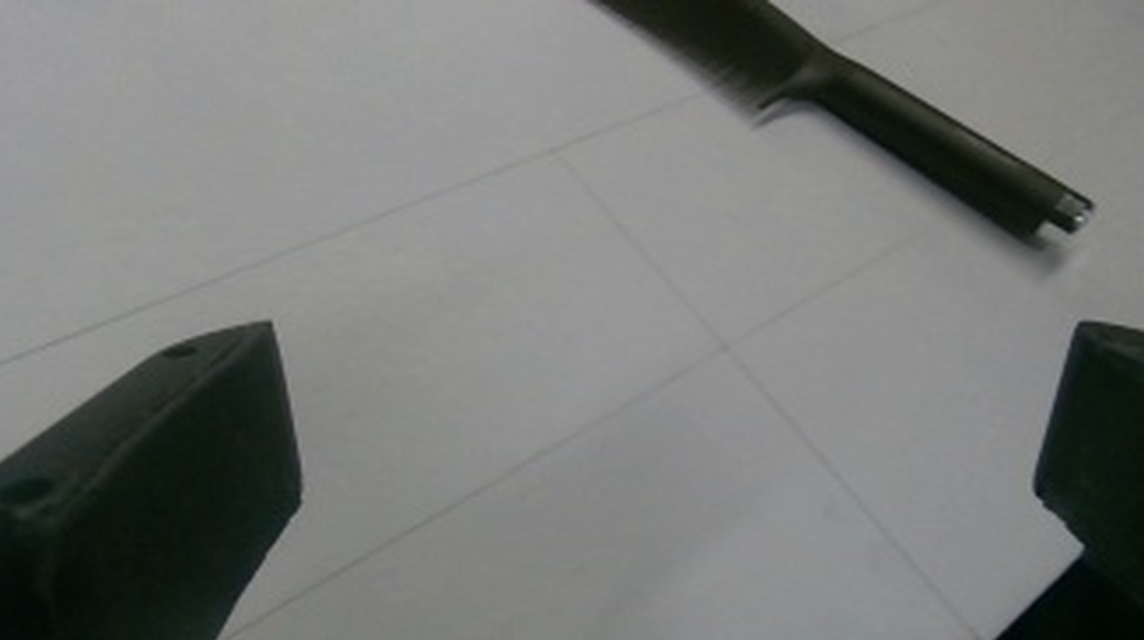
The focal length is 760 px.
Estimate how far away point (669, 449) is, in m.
0.207
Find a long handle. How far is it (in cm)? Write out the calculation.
Pixel: (970, 166)
Endpoints: (811, 74), (1076, 230)
Apparent size = √((1076 - 811)² + (230 - 74)²) = 308 px
Real size ≈ 10.8 cm
Depth = focal length × real size / apparent size = 760 × 10.8 / 308 = 26.6 cm
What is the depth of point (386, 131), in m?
0.246
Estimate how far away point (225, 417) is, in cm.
7.5
